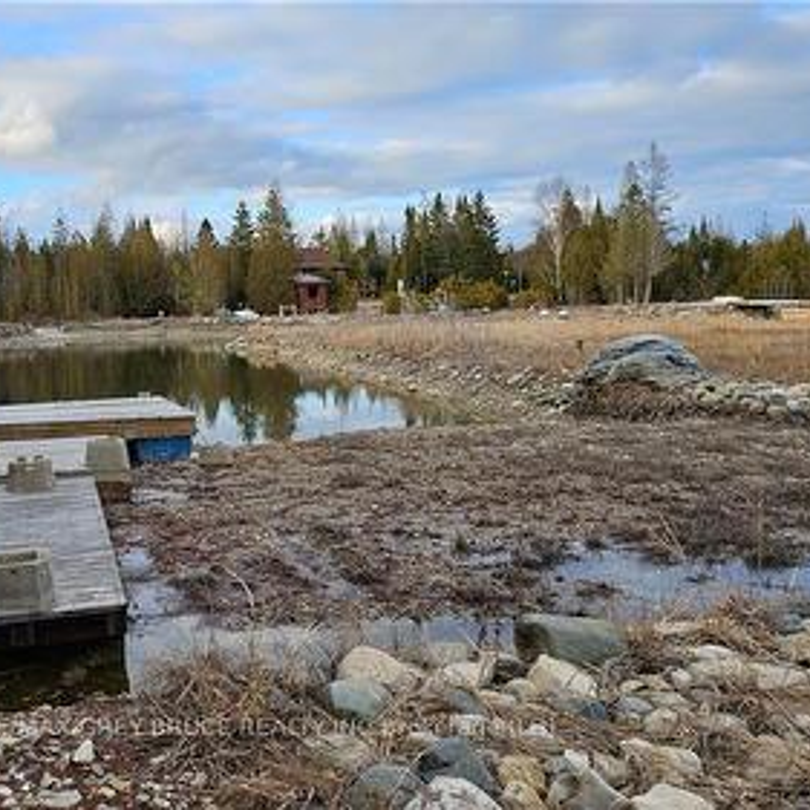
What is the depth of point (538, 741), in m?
3.502
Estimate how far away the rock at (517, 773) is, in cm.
325.8
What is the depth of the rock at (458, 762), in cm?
324.2
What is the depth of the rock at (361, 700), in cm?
390.8
